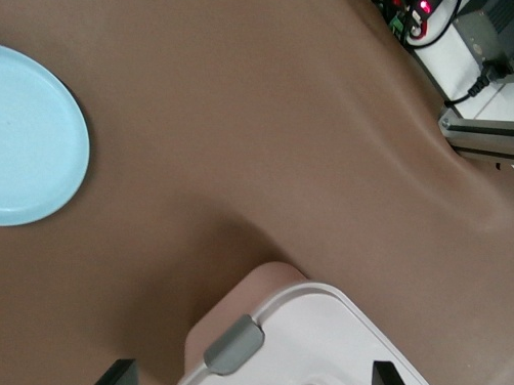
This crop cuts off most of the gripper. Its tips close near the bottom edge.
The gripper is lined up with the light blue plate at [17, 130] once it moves 0.273 meters left and 0.149 meters up.
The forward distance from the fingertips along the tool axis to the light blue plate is 0.274 meters.
